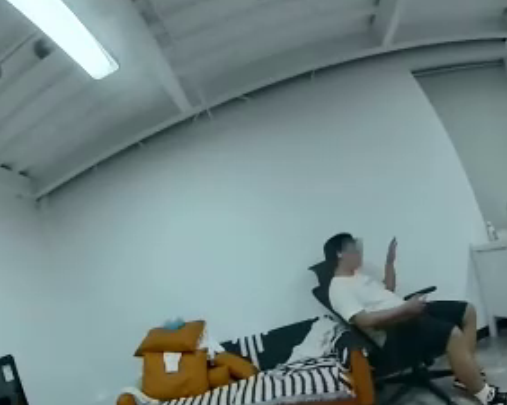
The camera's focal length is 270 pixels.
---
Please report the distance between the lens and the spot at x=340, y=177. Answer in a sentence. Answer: It's 2.34 m away.
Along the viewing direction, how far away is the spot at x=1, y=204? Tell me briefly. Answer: About 1.97 m from the camera.
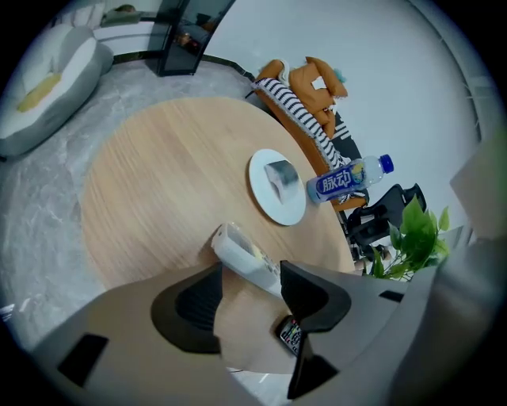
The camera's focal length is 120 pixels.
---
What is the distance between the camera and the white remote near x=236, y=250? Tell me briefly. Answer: 0.10 m.
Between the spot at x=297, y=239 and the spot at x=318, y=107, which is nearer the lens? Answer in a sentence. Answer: It's the spot at x=297, y=239.
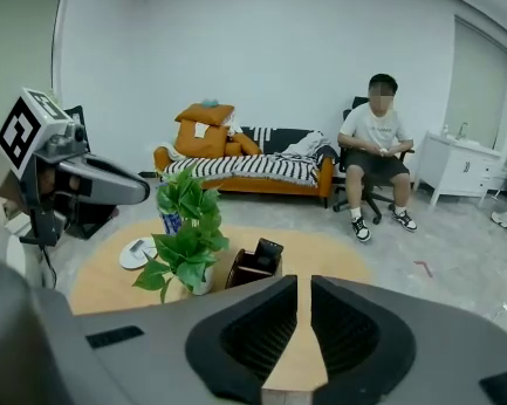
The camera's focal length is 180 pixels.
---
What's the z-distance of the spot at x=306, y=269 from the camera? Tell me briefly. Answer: Around 0.50 m.
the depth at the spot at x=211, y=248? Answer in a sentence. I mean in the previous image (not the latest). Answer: I'd estimate 0.13 m.
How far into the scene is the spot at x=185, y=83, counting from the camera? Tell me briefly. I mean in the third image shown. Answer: 1.88 m, roughly.
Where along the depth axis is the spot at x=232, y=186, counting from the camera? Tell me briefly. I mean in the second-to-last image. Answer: 0.16 m from the camera.
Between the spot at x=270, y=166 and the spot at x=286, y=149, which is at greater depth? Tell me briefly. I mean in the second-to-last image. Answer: The spot at x=286, y=149, by depth.
